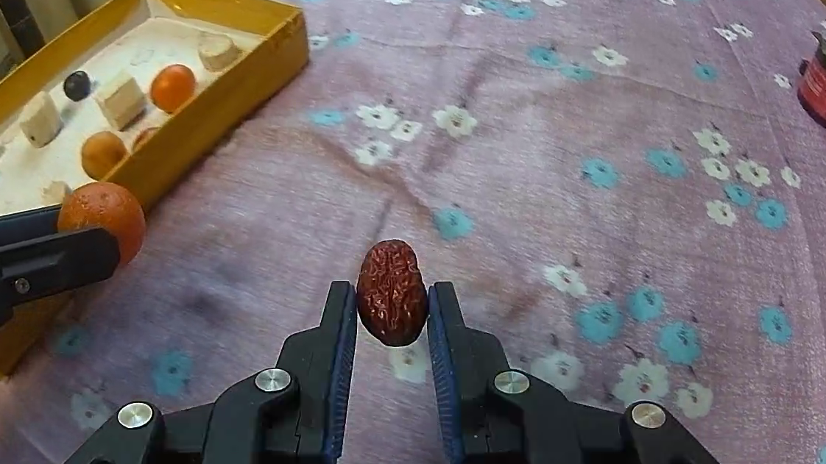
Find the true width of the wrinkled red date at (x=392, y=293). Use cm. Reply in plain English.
A grasp on the wrinkled red date at (x=392, y=293) requires a jaw opening of about 1.8 cm.
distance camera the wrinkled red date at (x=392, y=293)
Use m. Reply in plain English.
Looking through the camera, the wrinkled red date at (x=392, y=293) is about 0.115 m away.
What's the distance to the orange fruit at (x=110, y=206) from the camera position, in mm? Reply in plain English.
The orange fruit at (x=110, y=206) sits 142 mm from the camera.
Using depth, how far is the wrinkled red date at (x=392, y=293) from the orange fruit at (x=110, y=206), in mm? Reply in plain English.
The distance from the wrinkled red date at (x=392, y=293) to the orange fruit at (x=110, y=206) is 106 mm.
